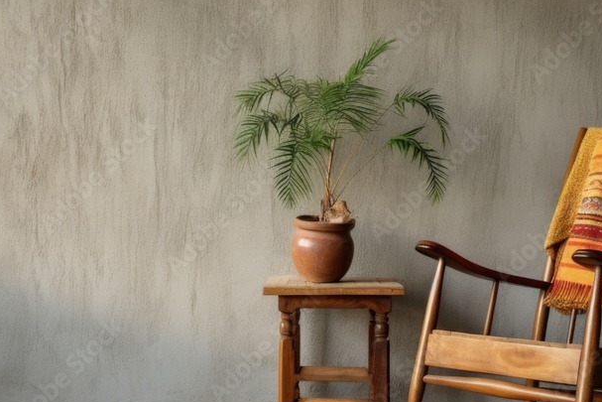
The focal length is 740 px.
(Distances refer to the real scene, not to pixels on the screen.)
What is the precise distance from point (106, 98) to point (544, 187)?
1.59 metres

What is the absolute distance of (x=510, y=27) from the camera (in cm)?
263

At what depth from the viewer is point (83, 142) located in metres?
2.60

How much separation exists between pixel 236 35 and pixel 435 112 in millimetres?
747

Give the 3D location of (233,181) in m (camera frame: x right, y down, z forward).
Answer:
(-0.24, -0.07, 2.62)

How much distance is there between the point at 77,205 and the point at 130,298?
1.22 ft

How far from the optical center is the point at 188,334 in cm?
263

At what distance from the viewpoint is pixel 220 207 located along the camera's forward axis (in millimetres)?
2620

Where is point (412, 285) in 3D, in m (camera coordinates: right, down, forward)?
(0.40, 0.30, 2.63)

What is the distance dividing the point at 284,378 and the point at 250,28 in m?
1.21

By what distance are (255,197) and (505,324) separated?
3.31 ft

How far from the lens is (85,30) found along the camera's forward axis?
260 centimetres

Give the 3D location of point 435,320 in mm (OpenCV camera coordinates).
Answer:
(393, 347, 2142)

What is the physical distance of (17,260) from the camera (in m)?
2.61

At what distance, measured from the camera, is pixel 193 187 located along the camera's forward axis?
2617 mm

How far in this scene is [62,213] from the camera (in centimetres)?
261

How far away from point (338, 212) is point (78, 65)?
1.06 metres

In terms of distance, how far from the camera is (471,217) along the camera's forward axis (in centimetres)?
264
